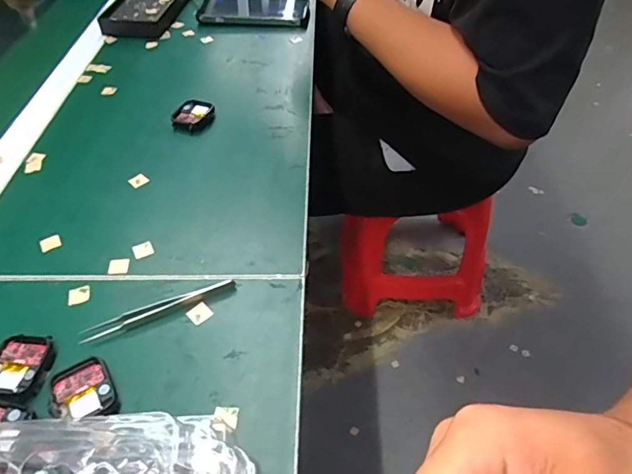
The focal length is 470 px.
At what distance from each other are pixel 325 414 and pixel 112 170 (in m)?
0.76

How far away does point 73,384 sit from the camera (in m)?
0.31

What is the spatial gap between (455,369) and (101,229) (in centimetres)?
90.7

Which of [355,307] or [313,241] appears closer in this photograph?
[355,307]

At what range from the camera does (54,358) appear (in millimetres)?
332

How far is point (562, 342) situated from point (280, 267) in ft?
3.27

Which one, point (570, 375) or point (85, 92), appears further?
point (570, 375)

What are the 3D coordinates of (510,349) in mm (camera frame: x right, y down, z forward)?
(469, 270, 1130)

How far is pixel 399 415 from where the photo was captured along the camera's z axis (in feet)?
3.37

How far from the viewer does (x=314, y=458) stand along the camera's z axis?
3.330 ft

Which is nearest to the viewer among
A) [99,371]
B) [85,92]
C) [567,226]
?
[99,371]

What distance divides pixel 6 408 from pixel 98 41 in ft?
1.74

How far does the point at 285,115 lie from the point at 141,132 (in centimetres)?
15.9

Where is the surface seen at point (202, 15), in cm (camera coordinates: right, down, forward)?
(-16.7, -32.6, 69.1)

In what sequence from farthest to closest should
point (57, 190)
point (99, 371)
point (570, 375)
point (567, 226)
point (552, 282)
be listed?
point (567, 226), point (552, 282), point (570, 375), point (57, 190), point (99, 371)

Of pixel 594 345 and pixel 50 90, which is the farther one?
pixel 594 345

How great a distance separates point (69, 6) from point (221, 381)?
1.73m

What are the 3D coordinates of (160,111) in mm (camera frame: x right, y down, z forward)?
(-179, -145, 541)

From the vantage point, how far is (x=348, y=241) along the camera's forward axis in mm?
1082

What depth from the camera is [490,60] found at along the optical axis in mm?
448

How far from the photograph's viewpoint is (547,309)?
119.1cm

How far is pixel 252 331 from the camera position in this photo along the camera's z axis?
34.3 centimetres

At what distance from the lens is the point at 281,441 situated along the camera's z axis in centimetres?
29.1
